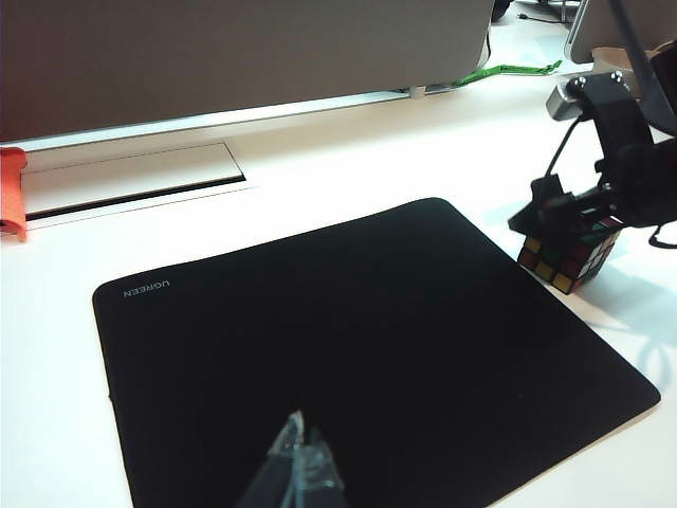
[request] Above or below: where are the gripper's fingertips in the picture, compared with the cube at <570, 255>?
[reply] Below
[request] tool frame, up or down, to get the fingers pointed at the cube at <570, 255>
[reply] Down
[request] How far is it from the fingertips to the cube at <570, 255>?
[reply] Roughly 38.4 cm
